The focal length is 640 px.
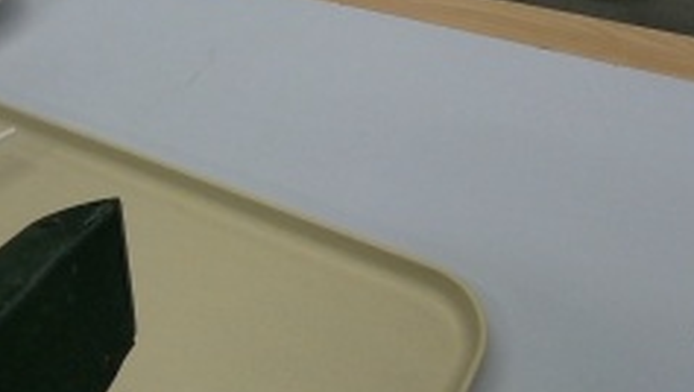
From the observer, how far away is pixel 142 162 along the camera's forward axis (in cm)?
33.4

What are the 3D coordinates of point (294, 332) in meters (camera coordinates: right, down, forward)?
(-0.021, 0.055, 0.262)

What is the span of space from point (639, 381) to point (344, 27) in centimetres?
30.2

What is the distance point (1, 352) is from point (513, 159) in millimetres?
299

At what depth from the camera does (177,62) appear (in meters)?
0.424

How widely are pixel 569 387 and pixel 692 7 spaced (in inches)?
66.65

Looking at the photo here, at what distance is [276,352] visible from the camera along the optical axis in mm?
255

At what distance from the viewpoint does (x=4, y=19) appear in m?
0.484

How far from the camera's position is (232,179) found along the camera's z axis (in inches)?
13.16

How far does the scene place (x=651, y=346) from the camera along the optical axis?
0.817 feet

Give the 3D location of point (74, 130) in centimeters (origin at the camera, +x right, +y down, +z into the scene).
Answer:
(-15.1, -3.7, 35.5)

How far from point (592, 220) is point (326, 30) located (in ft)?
0.766

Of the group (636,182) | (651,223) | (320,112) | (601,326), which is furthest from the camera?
(320,112)

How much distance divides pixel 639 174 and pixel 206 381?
0.762 feet

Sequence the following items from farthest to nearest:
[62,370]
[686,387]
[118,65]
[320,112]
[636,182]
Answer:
[118,65] > [320,112] > [636,182] > [686,387] > [62,370]

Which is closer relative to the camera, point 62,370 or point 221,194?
point 62,370

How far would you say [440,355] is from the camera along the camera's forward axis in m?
0.249

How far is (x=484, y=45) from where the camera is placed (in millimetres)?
422

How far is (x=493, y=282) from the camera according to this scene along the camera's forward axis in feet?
0.907

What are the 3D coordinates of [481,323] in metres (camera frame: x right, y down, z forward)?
(0.053, 0.050, 0.248)

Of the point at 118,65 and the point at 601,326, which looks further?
the point at 118,65

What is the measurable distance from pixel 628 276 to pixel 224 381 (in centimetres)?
17.6

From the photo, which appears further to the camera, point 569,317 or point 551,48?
point 551,48
